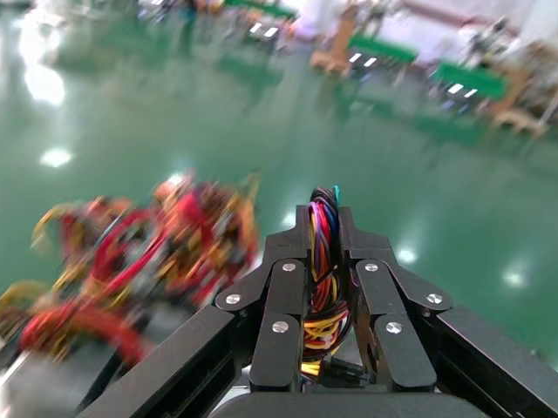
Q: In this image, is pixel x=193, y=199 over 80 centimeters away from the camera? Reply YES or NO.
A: NO
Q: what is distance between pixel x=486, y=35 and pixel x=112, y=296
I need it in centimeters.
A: 492.9
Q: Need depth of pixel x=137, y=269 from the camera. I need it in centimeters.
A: 36.6
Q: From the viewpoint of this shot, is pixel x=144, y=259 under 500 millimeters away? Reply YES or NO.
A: YES
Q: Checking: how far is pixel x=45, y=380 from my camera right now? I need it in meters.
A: 0.327
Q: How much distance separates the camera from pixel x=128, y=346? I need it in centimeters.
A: 34.0
